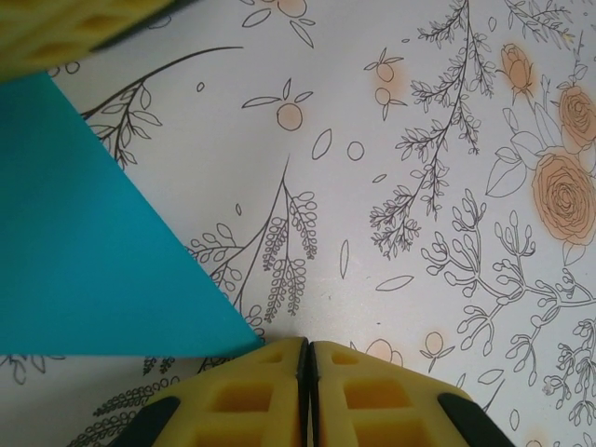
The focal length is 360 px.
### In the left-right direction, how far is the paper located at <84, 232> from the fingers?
Just about 5.0 cm left.

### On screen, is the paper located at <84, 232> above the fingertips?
Yes.

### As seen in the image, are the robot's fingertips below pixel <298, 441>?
No.

